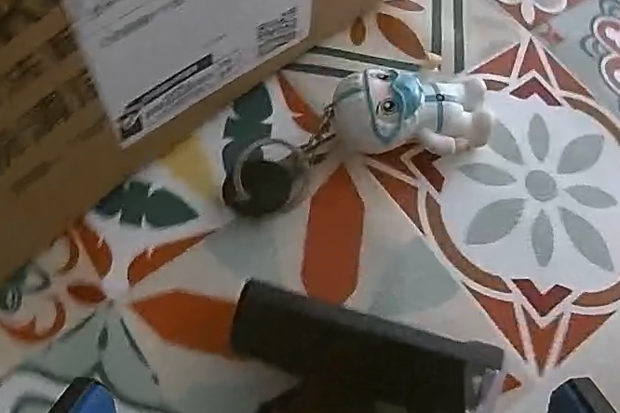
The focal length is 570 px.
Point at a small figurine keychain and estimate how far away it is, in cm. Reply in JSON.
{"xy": [382, 109], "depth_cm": 17.0}
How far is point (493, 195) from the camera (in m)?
0.186
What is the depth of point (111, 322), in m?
0.172
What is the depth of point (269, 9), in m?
0.165
